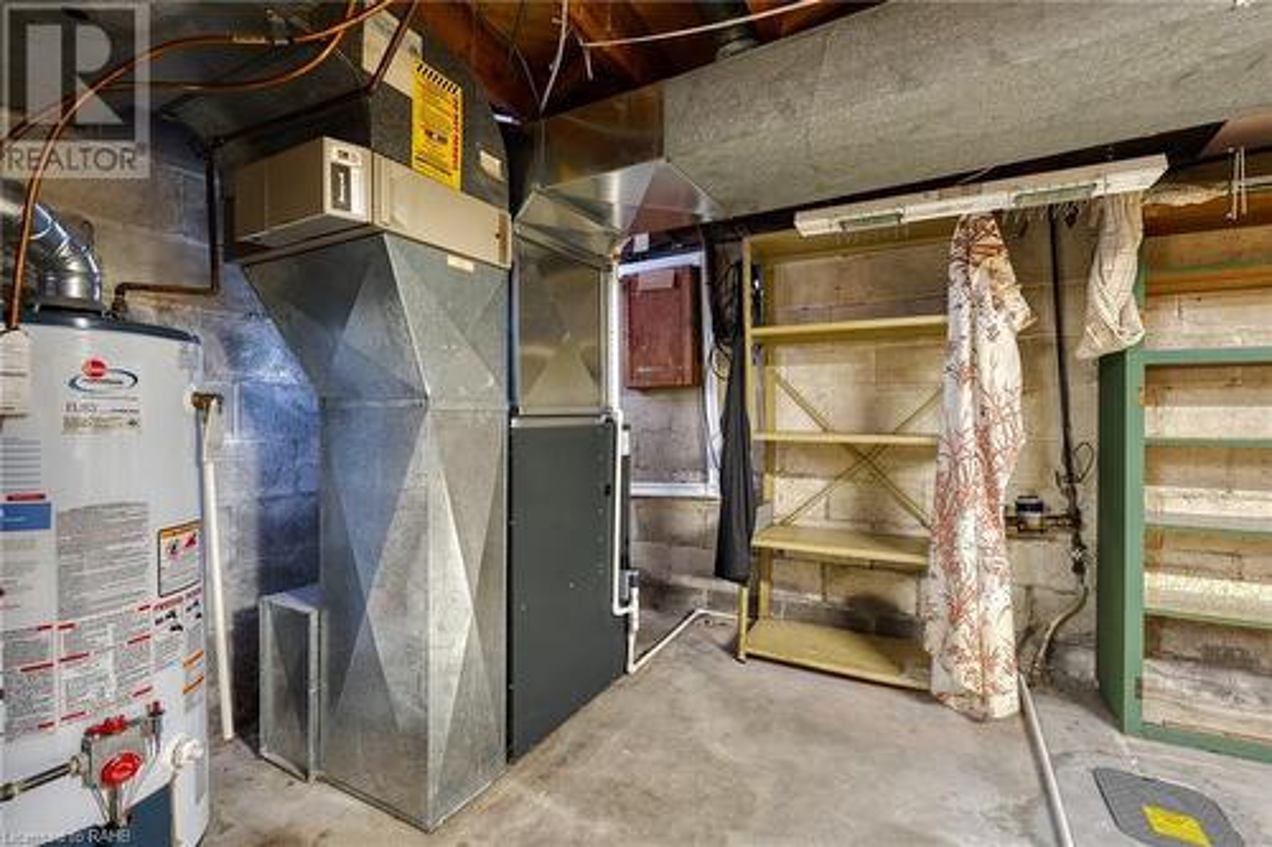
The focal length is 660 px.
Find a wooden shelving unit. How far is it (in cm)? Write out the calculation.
Pixel: (835, 441)
Edges: (825, 237), (840, 675)
Apparent span = √((840 − 825)² + (675 − 237)²) = 438 px
Actual span ≈ 187.1 cm
Depth = focal length × actual span ÷ apparent span = 660 × 187.1 ÷ 438 = 281.9 cm
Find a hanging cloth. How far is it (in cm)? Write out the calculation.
Pixel: (975, 479)
Edges: (970, 713), (985, 214)
Apparent span = √((985 − 970)² + (713 − 214)²) = 499 px
Actual span ≈ 178.0 cm
Depth = focal length × actual span ÷ apparent span = 660 × 178.0 ÷ 499 = 235.4 cm
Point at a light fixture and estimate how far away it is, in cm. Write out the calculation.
Pixel: (988, 197)
Edges: (797, 225), (1166, 166)
Apparent span = √((1166 − 797)² + (225 − 166)²) = 374 px
Actual span ≈ 118.0 cm
Depth = focal length × actual span ÷ apparent span = 660 × 118.0 ÷ 374 = 208.2 cm
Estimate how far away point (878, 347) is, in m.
2.98
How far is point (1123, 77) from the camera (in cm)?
152.4
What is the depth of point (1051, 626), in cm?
261.3
